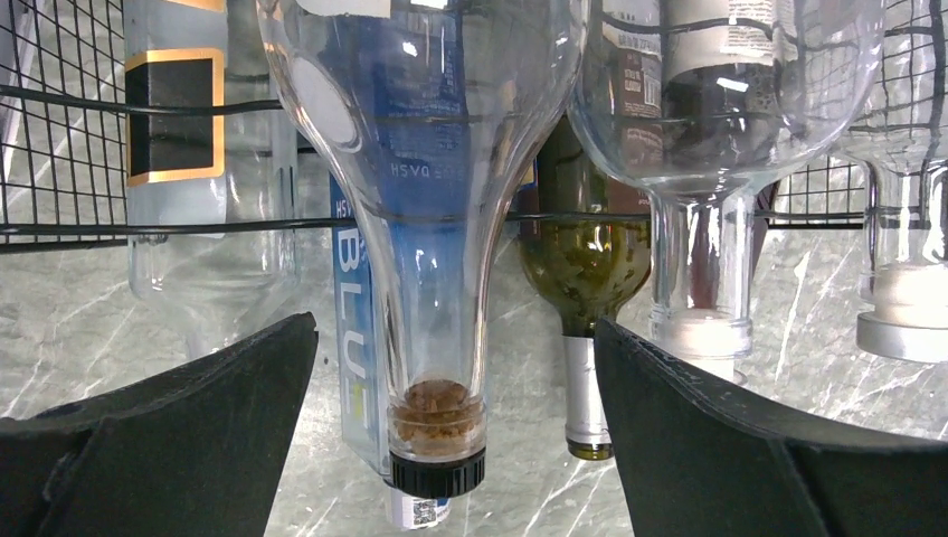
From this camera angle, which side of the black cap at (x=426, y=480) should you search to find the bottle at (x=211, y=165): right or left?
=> left
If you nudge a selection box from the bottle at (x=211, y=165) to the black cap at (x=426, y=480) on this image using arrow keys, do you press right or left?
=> right
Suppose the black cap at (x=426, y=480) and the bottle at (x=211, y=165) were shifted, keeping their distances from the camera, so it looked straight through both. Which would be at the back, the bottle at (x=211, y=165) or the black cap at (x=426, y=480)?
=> the bottle
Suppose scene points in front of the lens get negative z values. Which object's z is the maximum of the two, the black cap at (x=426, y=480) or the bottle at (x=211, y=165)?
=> the black cap
